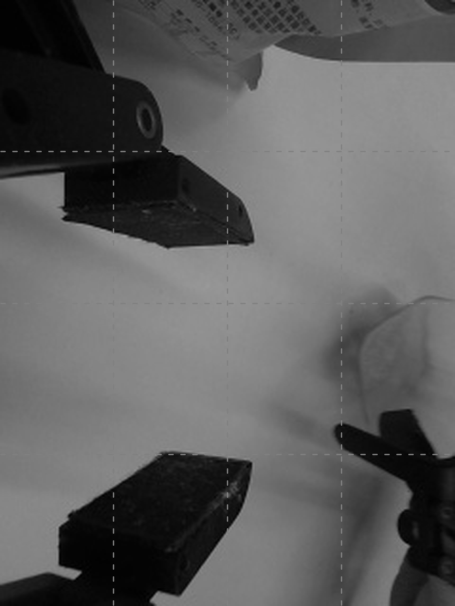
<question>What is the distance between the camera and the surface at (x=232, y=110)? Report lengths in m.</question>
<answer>0.178 m.</answer>
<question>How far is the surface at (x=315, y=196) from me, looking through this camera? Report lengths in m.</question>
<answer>0.213 m.</answer>
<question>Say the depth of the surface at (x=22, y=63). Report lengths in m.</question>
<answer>0.049 m.</answer>
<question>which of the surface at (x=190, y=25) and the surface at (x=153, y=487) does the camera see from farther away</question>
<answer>The surface at (x=190, y=25).</answer>
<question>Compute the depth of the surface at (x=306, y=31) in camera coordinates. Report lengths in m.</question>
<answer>0.107 m.</answer>
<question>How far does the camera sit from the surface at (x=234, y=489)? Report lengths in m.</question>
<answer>0.091 m.</answer>
